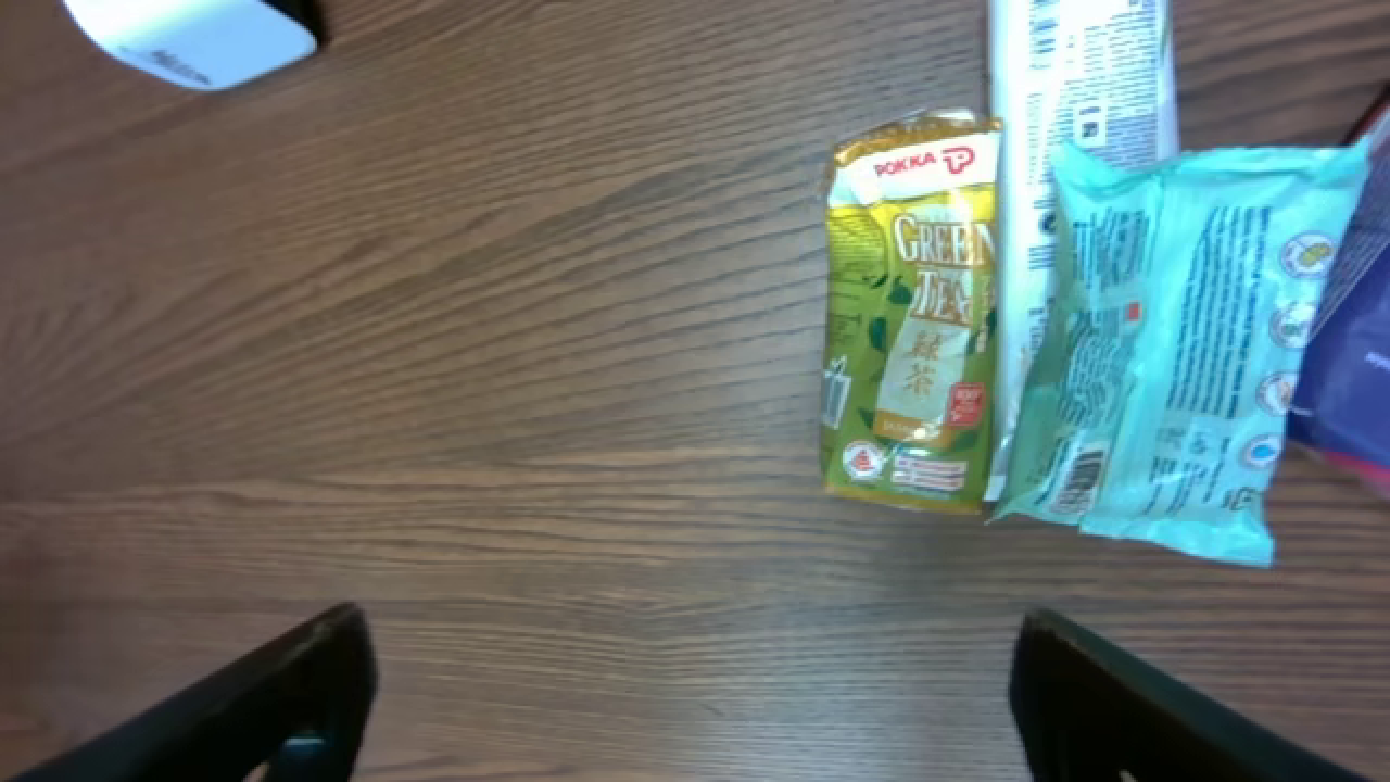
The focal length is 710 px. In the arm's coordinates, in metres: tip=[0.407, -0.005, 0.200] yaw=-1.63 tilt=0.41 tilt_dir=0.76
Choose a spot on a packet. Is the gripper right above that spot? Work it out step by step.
Packet: pixel (908, 196)
Where the gripper would land: (831, 417)
Offset right in the image ~ 0.023 m
Offset up in the image ~ 0.074 m
Image right, in the arm's axes = (cos(yaw), sin(yaw)) = (cos(-1.63), sin(-1.63)) = (-0.059, -0.998)
Image up, in the arm's axes = (-sin(yaw), cos(yaw)) = (0.998, -0.059)
Move = offset right * image right + offset up * image up = 0.023 * (-0.059, -0.998) + 0.074 * (0.998, -0.059) = (0.072, -0.027) m
Target = tip + move = (0.407, -0.005) + (0.072, -0.027) = (0.479, -0.032) m
Length of the move = sqrt(0.072**2 + (-0.027)**2) = 0.077 m
Lined up (within 0.02 m)? 0.077 >= 0.02, so no
